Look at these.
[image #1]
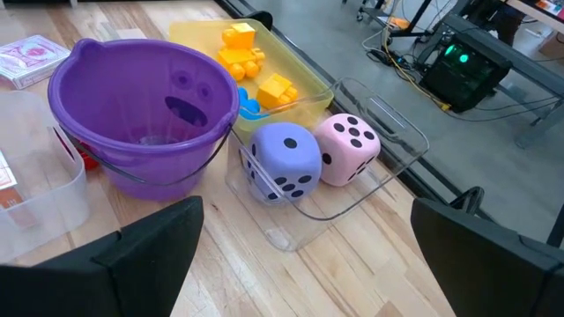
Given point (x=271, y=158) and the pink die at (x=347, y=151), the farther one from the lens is the pink die at (x=347, y=151).
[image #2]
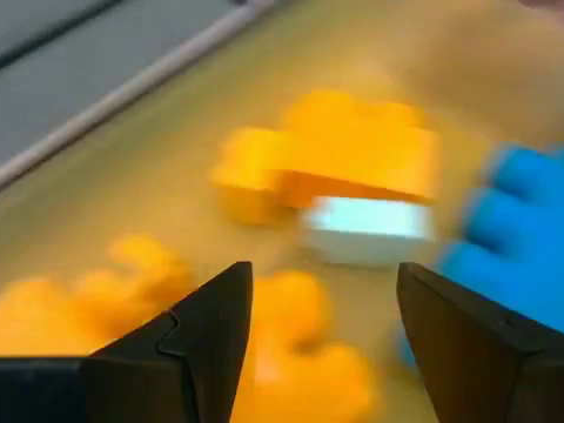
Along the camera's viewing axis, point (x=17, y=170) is 189 mm out.
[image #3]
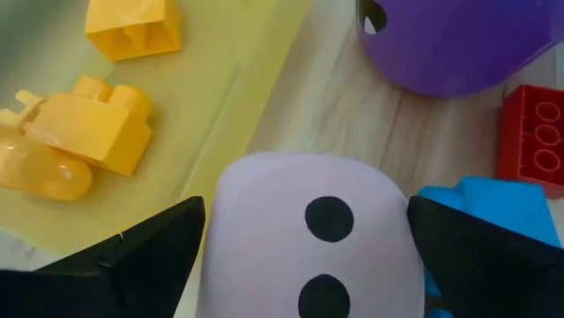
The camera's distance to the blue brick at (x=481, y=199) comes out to 144 mm.
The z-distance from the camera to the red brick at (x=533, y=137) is 164 mm.
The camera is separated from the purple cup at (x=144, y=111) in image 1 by 366 mm.
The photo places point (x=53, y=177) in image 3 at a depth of 179 mm.
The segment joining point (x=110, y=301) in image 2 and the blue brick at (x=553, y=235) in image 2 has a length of 168 mm.
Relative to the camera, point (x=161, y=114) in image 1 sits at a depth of 378 mm.
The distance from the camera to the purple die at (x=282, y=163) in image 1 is 331 mm.
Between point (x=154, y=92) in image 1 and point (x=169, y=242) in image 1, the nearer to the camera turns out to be point (x=169, y=242) in image 1.
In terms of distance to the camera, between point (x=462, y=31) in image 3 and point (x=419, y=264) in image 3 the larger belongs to point (x=462, y=31) in image 3.
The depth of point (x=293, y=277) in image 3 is 98 mm.
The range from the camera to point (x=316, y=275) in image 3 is 98 mm.
